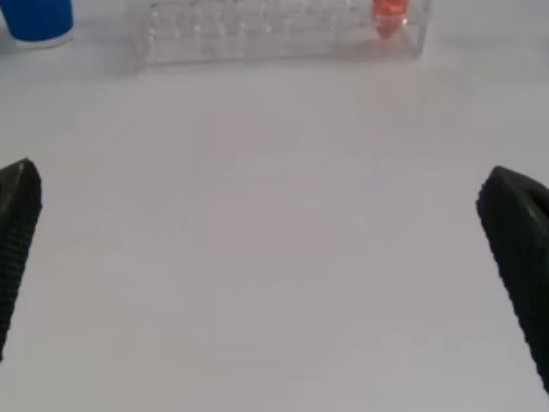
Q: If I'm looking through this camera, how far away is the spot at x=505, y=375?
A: 26.0 cm
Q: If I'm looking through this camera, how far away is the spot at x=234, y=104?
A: 42.9 cm
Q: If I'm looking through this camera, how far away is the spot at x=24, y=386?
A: 24.6 cm
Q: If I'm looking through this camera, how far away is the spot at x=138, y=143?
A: 39.0 cm
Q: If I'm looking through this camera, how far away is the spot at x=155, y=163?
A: 37.3 cm
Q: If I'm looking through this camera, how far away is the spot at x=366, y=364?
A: 26.1 cm
